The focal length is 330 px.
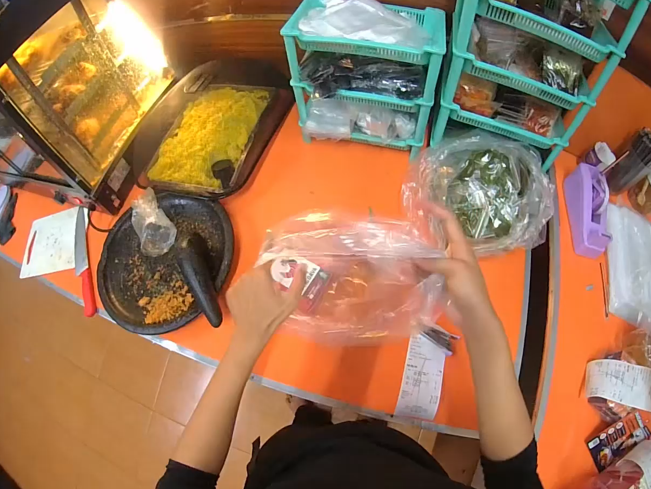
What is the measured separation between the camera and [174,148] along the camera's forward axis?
2.566 ft

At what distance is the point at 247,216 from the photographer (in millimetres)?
760

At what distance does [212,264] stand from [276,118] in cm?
43.4

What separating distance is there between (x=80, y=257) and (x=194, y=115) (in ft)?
1.659

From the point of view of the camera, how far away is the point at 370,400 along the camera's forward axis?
1.895 feet

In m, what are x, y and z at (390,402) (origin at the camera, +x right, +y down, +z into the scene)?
(0.123, 0.295, 0.570)

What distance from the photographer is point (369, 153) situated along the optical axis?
81.5cm

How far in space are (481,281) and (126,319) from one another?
659mm

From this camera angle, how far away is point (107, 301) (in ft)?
1.998

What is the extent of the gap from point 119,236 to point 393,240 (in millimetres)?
641

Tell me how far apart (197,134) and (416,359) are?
2.439 feet

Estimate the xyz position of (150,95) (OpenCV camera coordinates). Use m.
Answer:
(-0.508, -0.449, 0.810)

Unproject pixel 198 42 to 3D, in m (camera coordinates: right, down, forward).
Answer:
(-0.366, -0.601, 0.798)

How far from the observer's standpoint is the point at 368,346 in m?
0.613

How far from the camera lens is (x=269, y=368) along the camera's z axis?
60.1 centimetres

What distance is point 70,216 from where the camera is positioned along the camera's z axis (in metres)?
0.793

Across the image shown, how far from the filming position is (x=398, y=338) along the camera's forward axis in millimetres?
613
